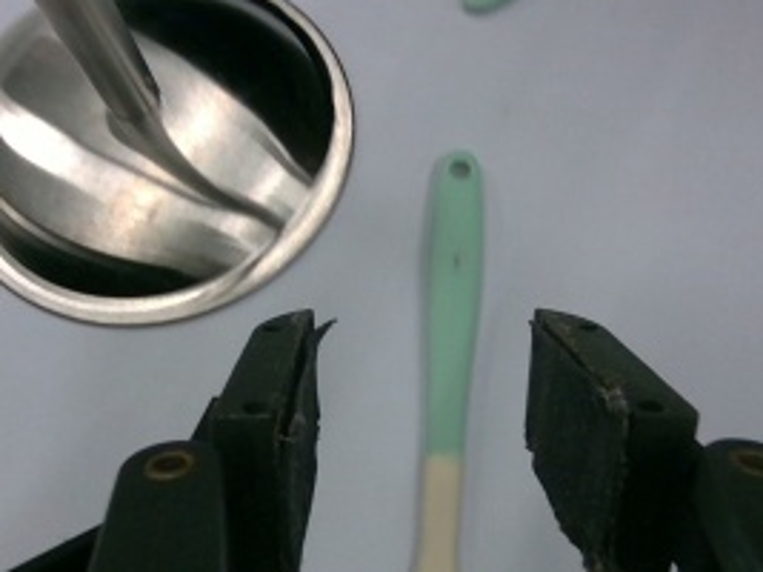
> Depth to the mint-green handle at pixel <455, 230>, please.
approximately 21.0 centimeters
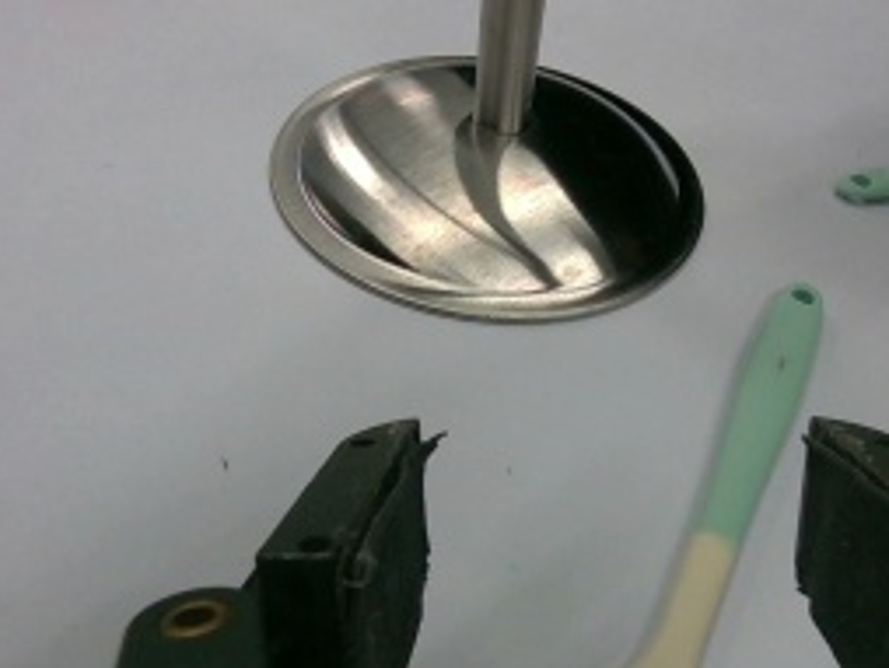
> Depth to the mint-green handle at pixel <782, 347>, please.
approximately 22.3 centimeters
